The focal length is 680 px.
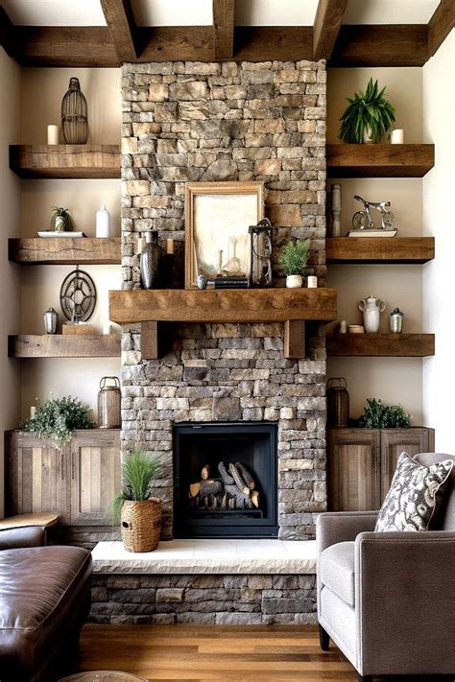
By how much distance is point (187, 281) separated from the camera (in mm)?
4316

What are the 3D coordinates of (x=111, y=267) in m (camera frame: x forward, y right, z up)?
(4.80, -0.81, 0.52)

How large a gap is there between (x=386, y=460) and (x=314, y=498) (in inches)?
21.0

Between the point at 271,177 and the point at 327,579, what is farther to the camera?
the point at 271,177

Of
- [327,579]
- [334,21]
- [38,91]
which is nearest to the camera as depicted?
[327,579]

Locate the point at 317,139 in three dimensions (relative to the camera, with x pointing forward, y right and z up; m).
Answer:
(4.36, 0.57, 1.29)

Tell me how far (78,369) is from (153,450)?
868 mm

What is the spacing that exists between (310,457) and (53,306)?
6.70 feet

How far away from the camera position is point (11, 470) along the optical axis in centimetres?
439

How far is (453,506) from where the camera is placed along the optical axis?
3.02 meters

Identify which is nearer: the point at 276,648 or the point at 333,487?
the point at 276,648

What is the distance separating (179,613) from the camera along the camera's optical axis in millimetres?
3885

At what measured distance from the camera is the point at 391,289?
4770 mm

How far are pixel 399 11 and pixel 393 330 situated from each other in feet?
6.64

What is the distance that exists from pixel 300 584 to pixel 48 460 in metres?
1.75

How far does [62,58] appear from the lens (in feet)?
14.8

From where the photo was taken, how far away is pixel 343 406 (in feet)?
14.8

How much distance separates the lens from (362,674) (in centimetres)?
278

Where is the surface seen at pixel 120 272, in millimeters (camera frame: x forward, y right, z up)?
(4750, -744, 474)

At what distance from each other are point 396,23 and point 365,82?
42 centimetres

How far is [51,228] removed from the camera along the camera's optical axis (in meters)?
4.62

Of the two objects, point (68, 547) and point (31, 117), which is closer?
point (68, 547)

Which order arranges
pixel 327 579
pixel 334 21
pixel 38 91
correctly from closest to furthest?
1. pixel 327 579
2. pixel 334 21
3. pixel 38 91
